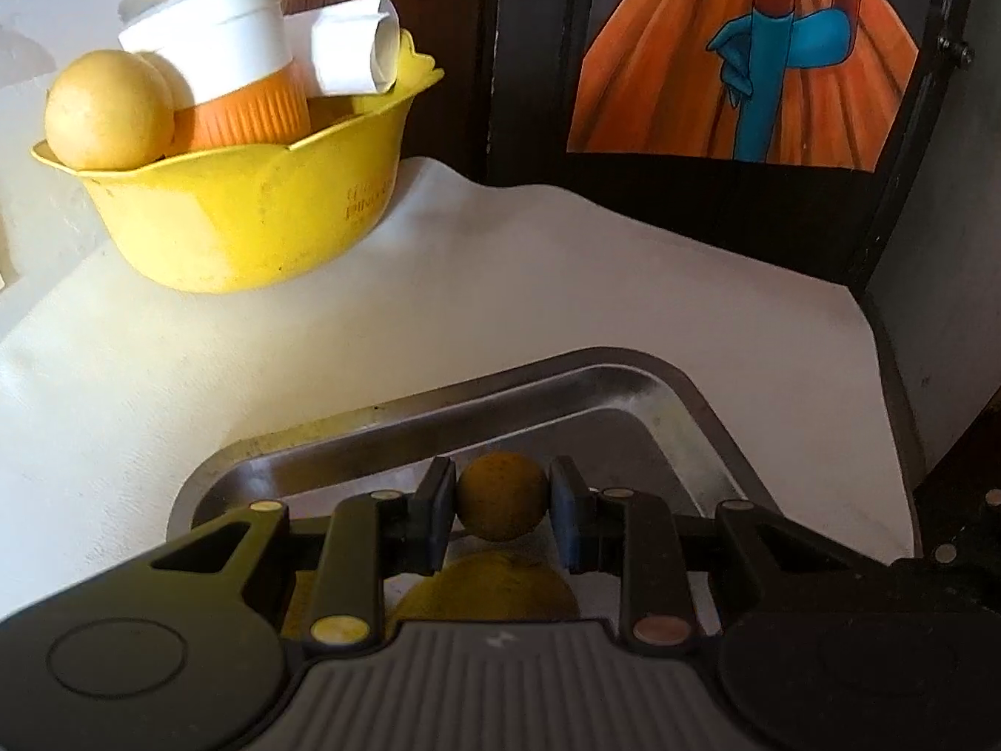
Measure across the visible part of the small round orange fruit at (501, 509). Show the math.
Physical size ≈ 2.5 cm
Endpoints: (501, 451), (501, 542)
Size in pixels = 542 − 451 = 91 px
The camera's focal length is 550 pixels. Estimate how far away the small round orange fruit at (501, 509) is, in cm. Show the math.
Distance from the camera = focal length × physical size / size in pixels = 550 × 2.5 / 91 = 15.1 cm
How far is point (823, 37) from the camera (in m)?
0.566
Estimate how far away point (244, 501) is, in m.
0.177
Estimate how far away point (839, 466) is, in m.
0.214
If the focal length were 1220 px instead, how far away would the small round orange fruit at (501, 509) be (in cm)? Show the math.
Distance from the camera = focal length × physical size / size in pixels = 1220 × 2.5 / 91 = 33.5 cm
